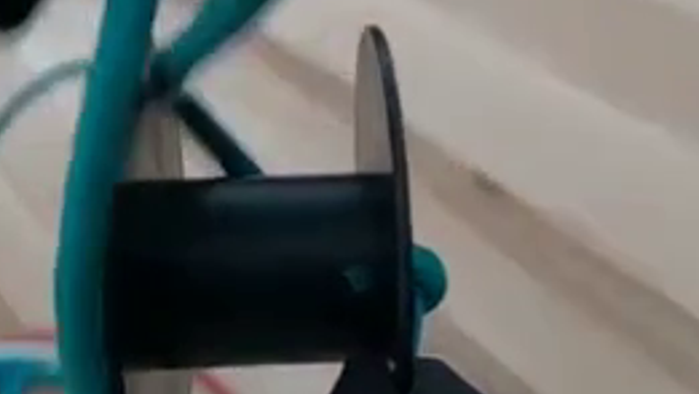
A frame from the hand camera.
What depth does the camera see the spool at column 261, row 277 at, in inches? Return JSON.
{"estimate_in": 4.4}
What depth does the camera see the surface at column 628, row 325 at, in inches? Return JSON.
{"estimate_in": 9.6}
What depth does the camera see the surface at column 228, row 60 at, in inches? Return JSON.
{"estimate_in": 15.2}
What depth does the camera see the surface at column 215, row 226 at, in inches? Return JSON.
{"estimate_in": 4.4}
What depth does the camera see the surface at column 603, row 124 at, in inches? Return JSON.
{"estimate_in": 11.3}
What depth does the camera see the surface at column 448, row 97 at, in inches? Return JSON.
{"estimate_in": 12.6}
